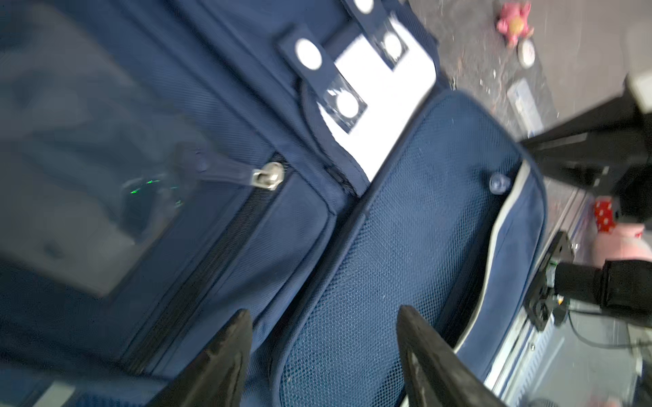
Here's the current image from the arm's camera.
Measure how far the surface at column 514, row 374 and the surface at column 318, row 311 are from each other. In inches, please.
17.6 inches
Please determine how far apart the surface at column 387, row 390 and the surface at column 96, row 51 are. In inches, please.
8.7 inches
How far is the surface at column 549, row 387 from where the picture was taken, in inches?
16.4 inches
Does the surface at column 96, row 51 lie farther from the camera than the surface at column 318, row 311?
no
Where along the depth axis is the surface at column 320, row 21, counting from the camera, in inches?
5.2 inches
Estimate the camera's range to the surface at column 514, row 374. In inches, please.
14.6 inches
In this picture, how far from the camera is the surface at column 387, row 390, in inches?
5.8 inches
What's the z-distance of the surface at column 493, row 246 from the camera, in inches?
6.9 inches
